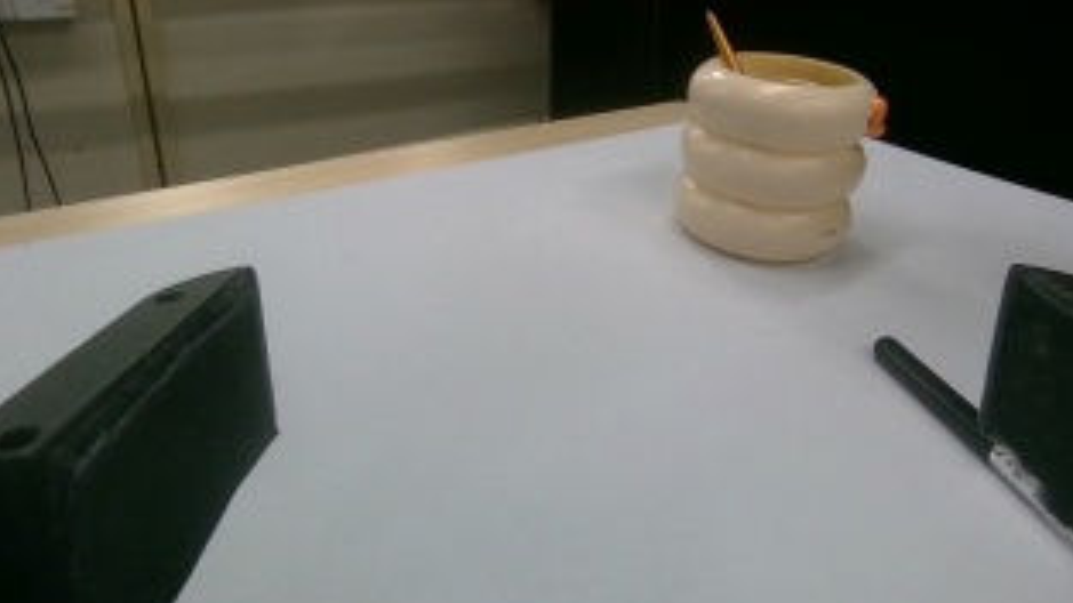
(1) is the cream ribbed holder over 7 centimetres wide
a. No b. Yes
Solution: b
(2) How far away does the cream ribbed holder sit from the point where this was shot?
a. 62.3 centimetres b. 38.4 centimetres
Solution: b
